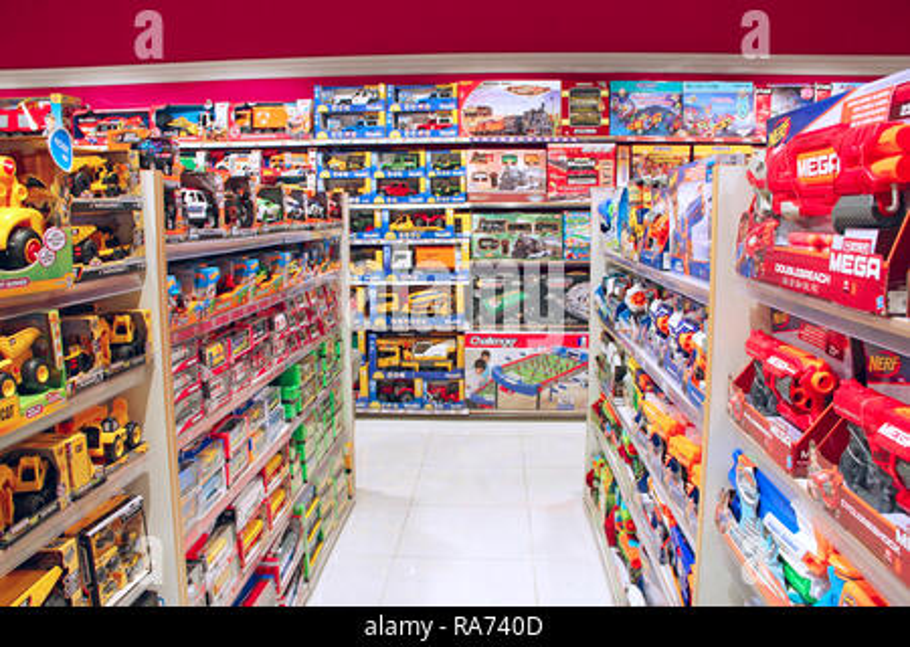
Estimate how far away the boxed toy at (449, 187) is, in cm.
561.3
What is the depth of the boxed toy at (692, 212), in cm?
200.2
